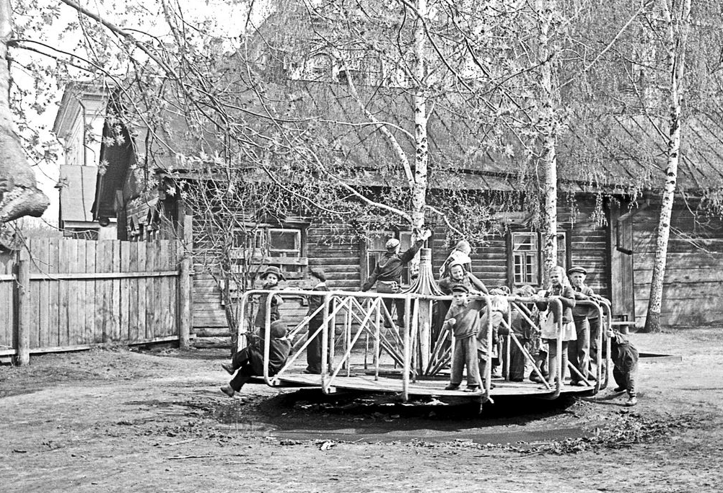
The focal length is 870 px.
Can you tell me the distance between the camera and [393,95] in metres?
17.9

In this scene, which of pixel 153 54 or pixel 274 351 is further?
pixel 274 351

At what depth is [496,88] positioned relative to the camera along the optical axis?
20.3 ft

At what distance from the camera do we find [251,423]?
9.61 meters

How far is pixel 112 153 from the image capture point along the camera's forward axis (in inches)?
912

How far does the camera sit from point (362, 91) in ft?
65.4

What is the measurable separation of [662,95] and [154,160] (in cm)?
1577

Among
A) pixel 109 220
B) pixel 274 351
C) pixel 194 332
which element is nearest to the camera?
pixel 274 351

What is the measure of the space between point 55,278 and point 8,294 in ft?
2.47

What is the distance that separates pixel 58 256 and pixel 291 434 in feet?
25.2

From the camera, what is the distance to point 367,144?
65.2 feet

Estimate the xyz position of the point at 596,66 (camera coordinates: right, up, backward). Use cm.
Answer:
(547, 419, -2024)

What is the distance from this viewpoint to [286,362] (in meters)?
10.2

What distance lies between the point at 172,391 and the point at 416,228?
6.16 meters

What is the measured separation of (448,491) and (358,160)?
14.2 m

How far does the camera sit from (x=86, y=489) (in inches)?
249

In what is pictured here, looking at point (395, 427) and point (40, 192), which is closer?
point (40, 192)

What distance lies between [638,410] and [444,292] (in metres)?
2.80

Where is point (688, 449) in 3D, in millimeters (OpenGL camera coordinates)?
(2949, -1830, -7794)

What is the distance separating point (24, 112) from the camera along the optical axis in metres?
8.73

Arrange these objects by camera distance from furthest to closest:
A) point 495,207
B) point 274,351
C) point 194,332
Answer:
point 495,207 > point 194,332 > point 274,351

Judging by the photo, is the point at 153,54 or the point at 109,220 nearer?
the point at 153,54

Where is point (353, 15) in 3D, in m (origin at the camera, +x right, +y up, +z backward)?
(-0.12, 3.33, -12.50)
